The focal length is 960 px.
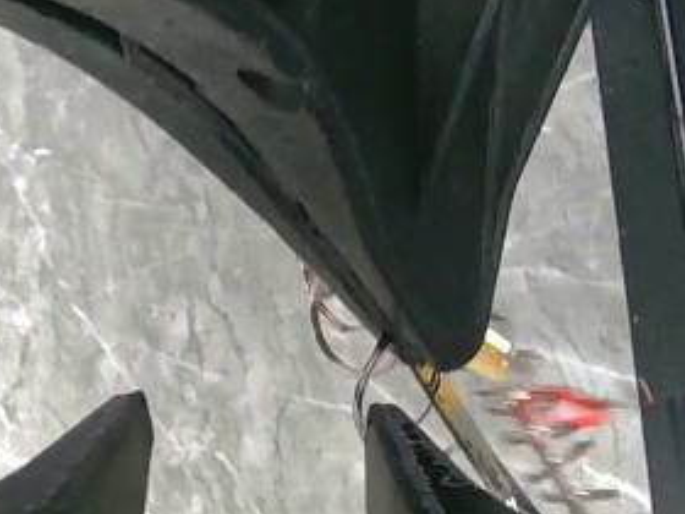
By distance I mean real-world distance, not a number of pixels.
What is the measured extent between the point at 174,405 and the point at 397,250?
0.345 m

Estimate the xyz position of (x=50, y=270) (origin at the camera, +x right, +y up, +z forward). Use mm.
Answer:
(-150, -7, 483)

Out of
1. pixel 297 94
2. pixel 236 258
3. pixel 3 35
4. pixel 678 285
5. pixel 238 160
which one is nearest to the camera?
pixel 297 94

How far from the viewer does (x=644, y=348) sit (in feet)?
1.394

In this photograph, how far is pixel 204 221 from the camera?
1.546ft

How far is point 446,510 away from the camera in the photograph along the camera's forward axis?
9.8 cm

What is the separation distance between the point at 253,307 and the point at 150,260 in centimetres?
5.9

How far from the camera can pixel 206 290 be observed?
18.30 inches

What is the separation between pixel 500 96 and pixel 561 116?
31.7cm

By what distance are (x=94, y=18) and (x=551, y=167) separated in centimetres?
36.0

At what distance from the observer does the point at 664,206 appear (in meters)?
0.434

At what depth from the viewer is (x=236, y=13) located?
0.087 metres

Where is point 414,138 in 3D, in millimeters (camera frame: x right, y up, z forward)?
(9, 16, 130)

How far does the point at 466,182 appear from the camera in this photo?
0.141 metres

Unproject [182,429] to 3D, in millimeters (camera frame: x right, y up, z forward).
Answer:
(-77, -83, 455)

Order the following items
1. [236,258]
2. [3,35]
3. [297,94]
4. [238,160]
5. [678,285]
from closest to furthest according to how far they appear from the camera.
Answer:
[297,94] < [238,160] < [678,285] < [236,258] < [3,35]

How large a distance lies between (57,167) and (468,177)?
1.277ft

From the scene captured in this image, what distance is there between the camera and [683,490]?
1.349 feet

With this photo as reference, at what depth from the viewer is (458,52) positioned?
12.8cm

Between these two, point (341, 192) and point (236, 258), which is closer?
point (341, 192)

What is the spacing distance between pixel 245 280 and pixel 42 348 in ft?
0.366

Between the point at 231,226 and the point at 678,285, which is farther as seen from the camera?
the point at 231,226
